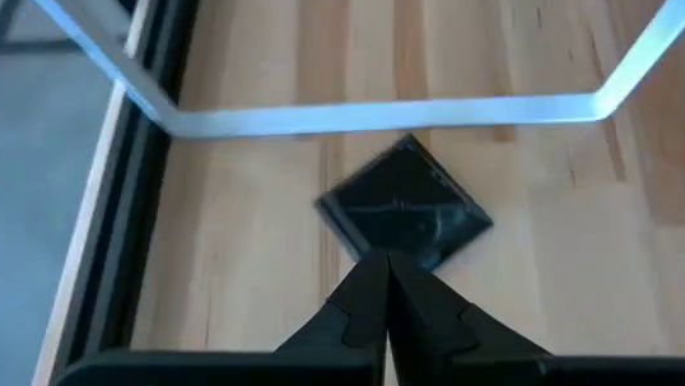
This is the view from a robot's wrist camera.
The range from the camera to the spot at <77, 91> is 50.4 in.
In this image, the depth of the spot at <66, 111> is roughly 49.4 in.
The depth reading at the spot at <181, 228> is 7.6 in.
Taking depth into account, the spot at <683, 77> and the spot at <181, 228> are 9.6 in apart.
